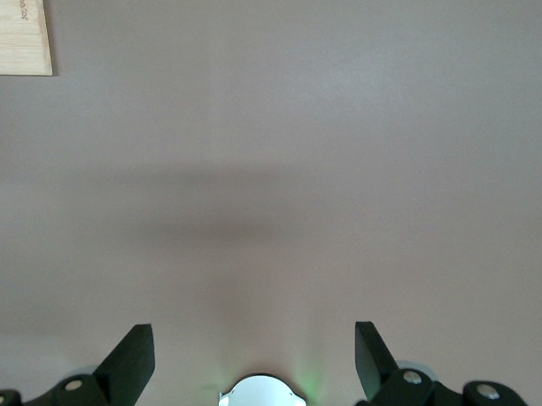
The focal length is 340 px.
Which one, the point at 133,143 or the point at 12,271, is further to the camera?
the point at 12,271

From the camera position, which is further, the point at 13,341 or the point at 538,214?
the point at 13,341

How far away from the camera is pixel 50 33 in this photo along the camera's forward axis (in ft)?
1.93

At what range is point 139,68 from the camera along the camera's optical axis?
1.952 feet

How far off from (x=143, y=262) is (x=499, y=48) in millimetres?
743

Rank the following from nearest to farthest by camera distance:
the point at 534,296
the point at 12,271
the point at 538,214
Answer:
the point at 538,214 → the point at 534,296 → the point at 12,271

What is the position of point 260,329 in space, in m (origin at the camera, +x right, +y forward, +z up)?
(-0.021, 0.710, -0.263)

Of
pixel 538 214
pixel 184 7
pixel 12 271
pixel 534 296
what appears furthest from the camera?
pixel 12 271

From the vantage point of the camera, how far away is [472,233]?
0.63 metres

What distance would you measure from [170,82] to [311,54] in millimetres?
247

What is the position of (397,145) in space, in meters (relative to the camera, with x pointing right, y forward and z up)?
(0.223, 0.599, 0.102)

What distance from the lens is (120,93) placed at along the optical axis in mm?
607

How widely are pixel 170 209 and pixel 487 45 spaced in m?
0.62

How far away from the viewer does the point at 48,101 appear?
0.62 m

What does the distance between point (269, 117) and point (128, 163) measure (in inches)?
10.82

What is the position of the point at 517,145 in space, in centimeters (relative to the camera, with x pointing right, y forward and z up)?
(43.1, 58.6, 10.1)

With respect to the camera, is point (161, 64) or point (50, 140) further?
point (50, 140)

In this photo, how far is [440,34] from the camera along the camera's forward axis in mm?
551

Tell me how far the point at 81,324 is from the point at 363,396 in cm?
62.8

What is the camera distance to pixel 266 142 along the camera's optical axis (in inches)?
24.14

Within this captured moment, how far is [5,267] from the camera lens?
710 mm

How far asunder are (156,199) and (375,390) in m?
0.60

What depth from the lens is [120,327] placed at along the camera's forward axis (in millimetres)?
731
